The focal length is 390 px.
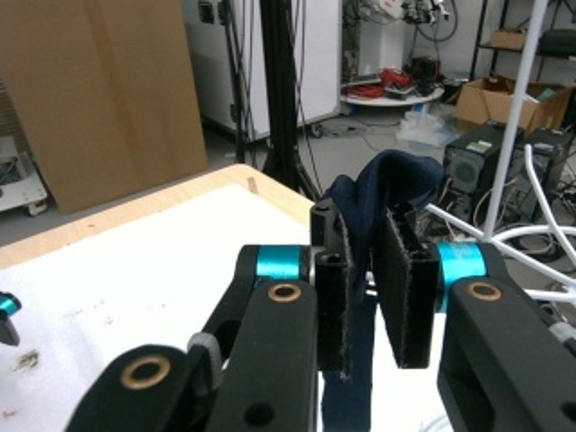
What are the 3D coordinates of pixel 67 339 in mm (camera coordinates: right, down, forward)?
(-221, 124, 411)

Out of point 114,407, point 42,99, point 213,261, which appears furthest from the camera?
point 42,99

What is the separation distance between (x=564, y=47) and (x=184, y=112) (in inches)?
90.01

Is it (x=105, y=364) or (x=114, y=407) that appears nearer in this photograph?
(x=114, y=407)

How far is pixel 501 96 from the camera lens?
2.217m

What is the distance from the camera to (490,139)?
1519mm

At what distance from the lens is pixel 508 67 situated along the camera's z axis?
8.957 ft

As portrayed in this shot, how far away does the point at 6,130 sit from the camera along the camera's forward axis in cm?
225.9

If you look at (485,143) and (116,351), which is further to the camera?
(485,143)

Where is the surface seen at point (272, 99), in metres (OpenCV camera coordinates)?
(-0.052, -0.419, 1.420)

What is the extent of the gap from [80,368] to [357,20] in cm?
296.4

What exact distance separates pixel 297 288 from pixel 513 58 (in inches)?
128.74

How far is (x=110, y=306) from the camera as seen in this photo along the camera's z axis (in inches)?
17.53

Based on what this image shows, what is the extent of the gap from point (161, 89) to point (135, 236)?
1.521 meters

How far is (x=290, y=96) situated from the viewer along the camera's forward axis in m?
1.402

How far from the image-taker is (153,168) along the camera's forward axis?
2021 mm

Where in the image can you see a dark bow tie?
(382,204)

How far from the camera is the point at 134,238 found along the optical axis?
55.3 centimetres
